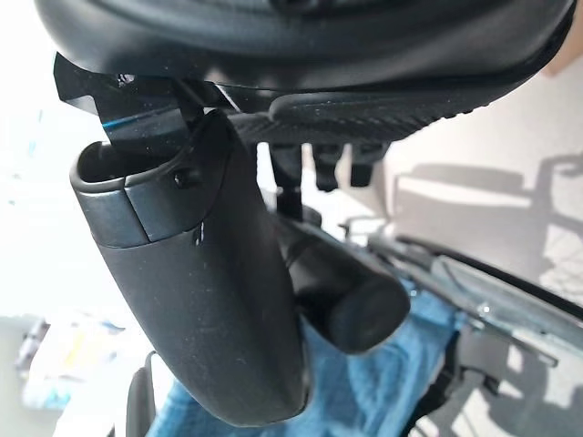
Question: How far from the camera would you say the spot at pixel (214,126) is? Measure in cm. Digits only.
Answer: 6.3

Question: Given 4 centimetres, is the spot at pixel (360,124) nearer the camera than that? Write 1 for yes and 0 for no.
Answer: 0

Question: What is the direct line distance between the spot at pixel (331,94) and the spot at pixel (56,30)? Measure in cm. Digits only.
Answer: 5.1

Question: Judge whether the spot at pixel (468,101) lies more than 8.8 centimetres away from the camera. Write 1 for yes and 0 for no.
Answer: 0

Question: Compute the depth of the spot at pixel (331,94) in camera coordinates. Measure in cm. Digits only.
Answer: 6.1

